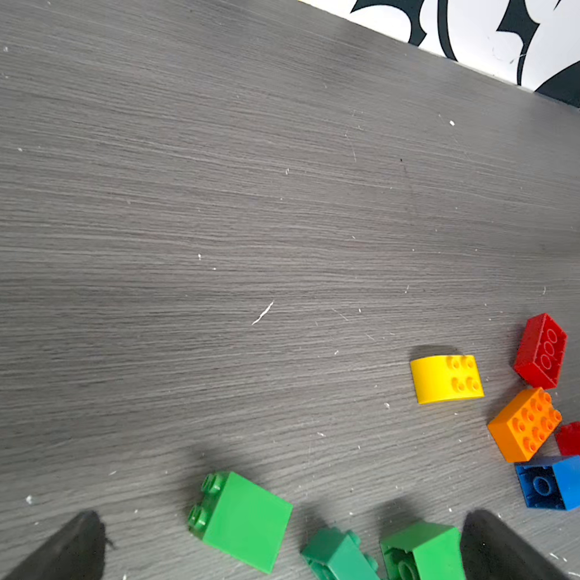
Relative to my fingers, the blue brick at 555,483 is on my right.
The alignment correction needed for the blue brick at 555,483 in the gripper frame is 0.216 meters to the right and 0.146 meters down.
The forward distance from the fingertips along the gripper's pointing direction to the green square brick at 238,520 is 0.060 meters.
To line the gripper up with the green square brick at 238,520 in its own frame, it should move 0.018 meters to the left and 0.075 meters down.
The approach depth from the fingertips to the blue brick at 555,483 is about 0.143 meters.
